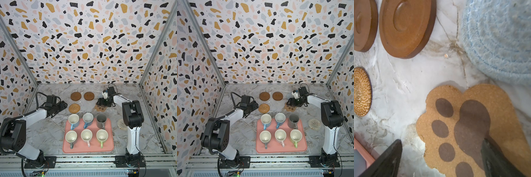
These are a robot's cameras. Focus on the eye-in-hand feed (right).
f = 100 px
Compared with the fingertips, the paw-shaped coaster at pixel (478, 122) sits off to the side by 0.036 m right.
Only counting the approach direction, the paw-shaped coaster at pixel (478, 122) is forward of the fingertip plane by 0.012 m.
